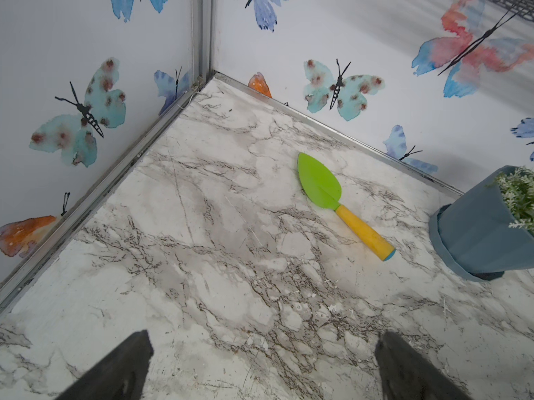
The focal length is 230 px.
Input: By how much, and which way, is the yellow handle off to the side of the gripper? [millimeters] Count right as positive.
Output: 175
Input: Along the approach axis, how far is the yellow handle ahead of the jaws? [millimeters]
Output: 225
